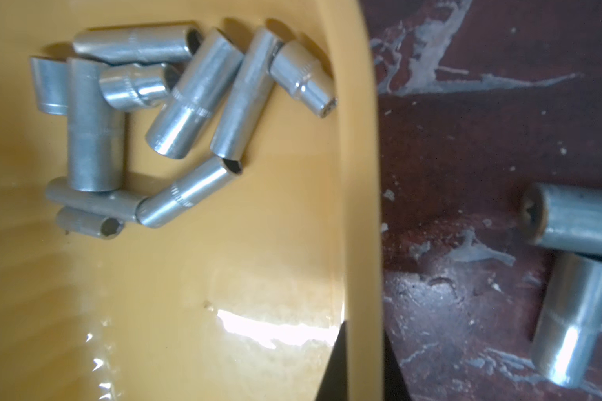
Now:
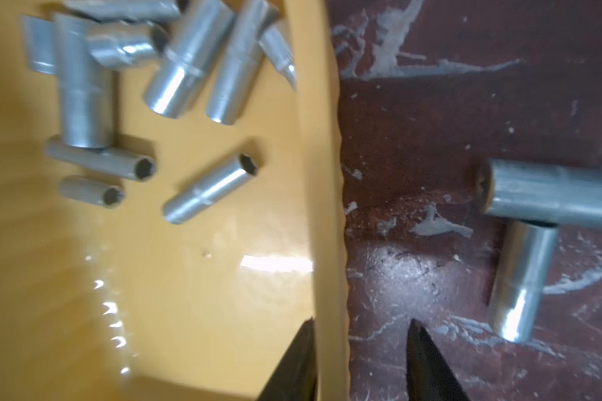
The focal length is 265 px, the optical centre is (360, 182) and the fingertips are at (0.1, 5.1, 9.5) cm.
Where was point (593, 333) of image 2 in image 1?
out of view
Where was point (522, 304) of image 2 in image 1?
[575, 345]
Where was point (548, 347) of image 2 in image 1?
[599, 390]
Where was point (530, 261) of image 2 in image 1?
[585, 298]
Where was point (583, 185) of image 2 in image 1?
out of view
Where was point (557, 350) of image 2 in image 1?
out of view
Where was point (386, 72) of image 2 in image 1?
[424, 87]
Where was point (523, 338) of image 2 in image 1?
[574, 383]
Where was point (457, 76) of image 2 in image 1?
[503, 92]
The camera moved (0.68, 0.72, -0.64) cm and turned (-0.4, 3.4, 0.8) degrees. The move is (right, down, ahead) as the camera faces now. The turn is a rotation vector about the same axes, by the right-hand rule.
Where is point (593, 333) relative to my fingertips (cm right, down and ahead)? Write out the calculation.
Same point in image 1: out of view, so can't triangulate
Depth ≈ 12.0 cm
Right of the camera ≈ 10.6 cm
Down from the camera ≈ 6.4 cm
Offset = (right, down, depth) − fingertips = (10.6, 6.4, 12.0) − (0.1, 5.1, 9.5) = (10.5, 1.3, 2.5) cm
Between the fingers? no
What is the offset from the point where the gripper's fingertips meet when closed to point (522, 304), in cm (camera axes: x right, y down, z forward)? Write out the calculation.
Same point in image 1: (575, 345)
Lens distortion: small
With the camera's turn undone = (575, 345) rotated by (0.4, -3.4, -0.8) degrees = (551, 333)
Disparity in x = 551 − 522 = 29 px
Pixels from centre = 551 − 360 = 191 px
Depth = (focal length × move right − pixels from centre × move ahead) ÷ disparity = (265 × 0.68 − 191 × (-0.64)) ÷ 29 = (180.2 − (-122.24)) ÷ 29 = 302.44 ÷ 29 = 10.4 cm
Right of the camera ≈ 6.4 cm
Down from the camera ≈ 4.5 cm
Offset = (right, down, depth) − fingertips = (6.4, 4.5, 10.4) − (0.1, 5.1, 9.5) = (6.3, -0.6, 0.9) cm
Between the fingers? no
